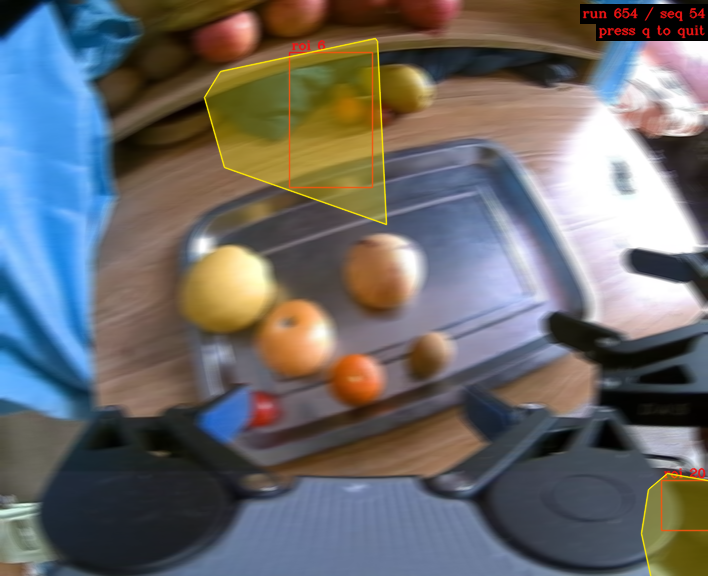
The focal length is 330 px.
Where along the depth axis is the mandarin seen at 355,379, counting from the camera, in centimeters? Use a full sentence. The camera depth at the mandarin seen at 355,379 is 19.4 cm.
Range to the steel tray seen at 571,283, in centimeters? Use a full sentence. The z-distance from the camera to the steel tray seen at 571,283 is 22.6 cm.
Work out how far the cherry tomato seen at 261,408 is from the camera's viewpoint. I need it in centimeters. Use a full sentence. The cherry tomato seen at 261,408 lies at roughly 19.8 cm from the camera.
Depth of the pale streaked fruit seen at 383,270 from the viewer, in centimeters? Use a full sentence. Relative to the camera, the pale streaked fruit seen at 383,270 sits at a depth of 20.0 cm.
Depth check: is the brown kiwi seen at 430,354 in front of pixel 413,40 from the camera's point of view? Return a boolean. true
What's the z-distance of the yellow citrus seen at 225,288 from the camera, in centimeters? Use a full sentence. The estimated depth of the yellow citrus seen at 225,288 from the camera is 19.2 cm.
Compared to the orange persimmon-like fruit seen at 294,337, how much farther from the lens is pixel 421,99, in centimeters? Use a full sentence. Along the optical axis, pixel 421,99 is offset behind the orange persimmon-like fruit seen at 294,337 by 7.4 cm.
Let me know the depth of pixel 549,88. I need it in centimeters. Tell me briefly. The camera is separated from pixel 549,88 by 31.5 cm.
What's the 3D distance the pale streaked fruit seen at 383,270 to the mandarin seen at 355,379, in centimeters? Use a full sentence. The 3D distance between the pale streaked fruit seen at 383,270 and the mandarin seen at 355,379 comes to 6.9 cm.
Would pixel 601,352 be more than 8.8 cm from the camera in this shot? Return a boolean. true
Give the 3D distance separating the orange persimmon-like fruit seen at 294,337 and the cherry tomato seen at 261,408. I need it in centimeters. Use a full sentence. Measured in 3D, the distance from the orange persimmon-like fruit seen at 294,337 to the cherry tomato seen at 261,408 is 5.3 cm.
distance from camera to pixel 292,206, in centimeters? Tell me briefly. From the lens, pixel 292,206 is about 26.2 cm away.
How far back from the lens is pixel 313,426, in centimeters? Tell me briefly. Pixel 313,426 appears at a camera distance of 20.8 cm.
